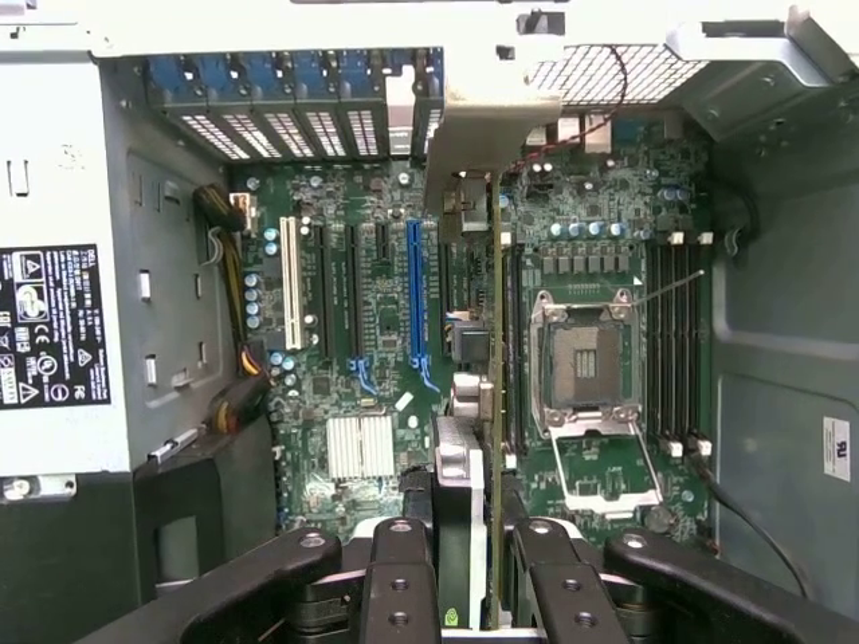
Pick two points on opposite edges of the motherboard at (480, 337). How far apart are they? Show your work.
Physical size ≈ 30.5 cm
Edge pixels: (266, 347), (707, 328)
Size in the image = √((707 - 266)² + (347 - 328)²) = 441 px
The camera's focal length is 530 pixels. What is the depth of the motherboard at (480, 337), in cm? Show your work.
Depth = focal length × physical size / size in the image = 530 × 30.5 / 441 = 36.7 cm
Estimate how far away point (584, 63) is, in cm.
25.5
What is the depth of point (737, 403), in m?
0.348
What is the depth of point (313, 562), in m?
0.094
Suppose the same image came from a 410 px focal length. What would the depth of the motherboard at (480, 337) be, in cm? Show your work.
Depth = focal length × physical size / size in the image = 410 × 30.5 / 441 = 28.4 cm
